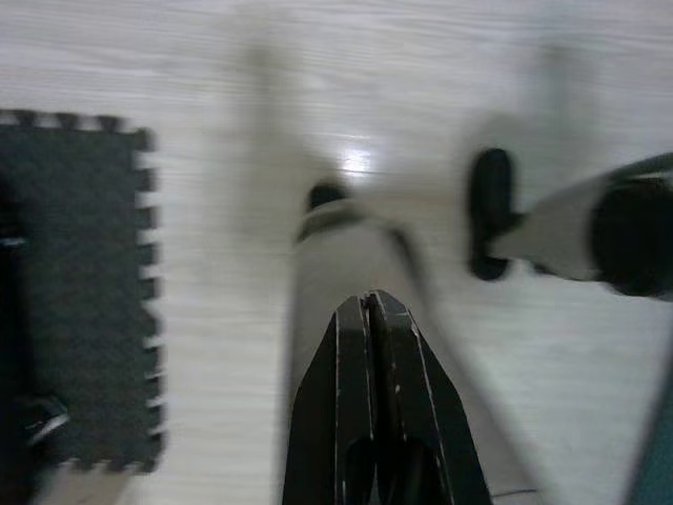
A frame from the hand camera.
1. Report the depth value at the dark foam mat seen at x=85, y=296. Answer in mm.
571 mm
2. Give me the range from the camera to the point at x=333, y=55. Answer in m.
0.521 m
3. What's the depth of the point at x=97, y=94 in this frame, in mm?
527 mm
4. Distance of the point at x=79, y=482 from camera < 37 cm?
no
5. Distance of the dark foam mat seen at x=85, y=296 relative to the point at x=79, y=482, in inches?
12.2 in
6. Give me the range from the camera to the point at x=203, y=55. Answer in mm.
520 mm
